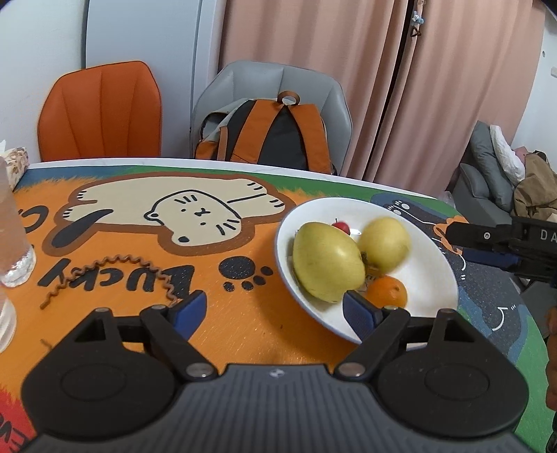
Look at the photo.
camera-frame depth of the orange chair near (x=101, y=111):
70 cm
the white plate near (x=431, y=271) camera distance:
26 cm
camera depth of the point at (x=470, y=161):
160 cm
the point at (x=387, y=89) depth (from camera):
123 cm
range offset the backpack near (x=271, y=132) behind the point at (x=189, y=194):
30 cm
